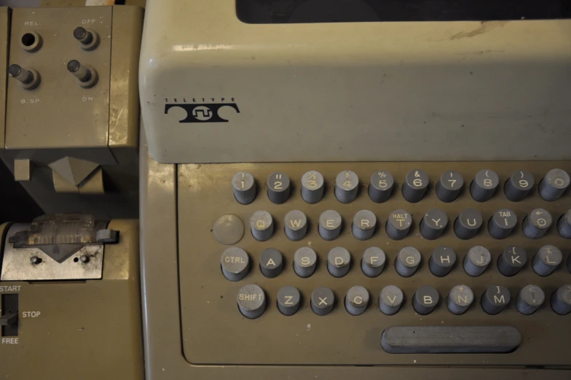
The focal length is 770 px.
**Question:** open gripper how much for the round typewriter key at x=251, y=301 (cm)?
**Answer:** 1.5 cm.

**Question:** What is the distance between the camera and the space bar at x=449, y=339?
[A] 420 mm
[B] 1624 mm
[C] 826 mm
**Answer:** A

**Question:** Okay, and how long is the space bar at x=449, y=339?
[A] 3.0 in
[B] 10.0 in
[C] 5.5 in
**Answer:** A

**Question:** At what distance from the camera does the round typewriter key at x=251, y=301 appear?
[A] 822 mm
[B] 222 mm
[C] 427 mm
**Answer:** C

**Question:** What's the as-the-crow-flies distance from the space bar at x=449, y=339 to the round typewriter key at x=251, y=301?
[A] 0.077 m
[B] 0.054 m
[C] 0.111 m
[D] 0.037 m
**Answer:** C

